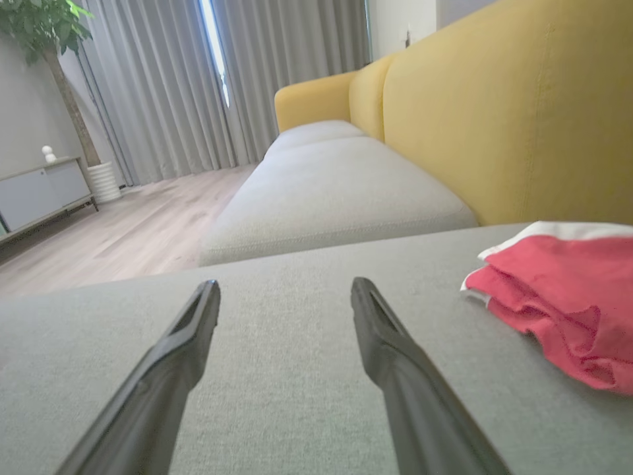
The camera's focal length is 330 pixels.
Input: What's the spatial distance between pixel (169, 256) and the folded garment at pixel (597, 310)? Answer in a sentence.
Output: The estimated distance from the folded garment at pixel (597, 310) to pixel (169, 256) is 157.6 centimeters.
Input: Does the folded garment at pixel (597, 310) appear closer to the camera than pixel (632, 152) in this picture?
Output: yes
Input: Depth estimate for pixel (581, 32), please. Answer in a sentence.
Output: The camera is separated from pixel (581, 32) by 46.8 centimeters.
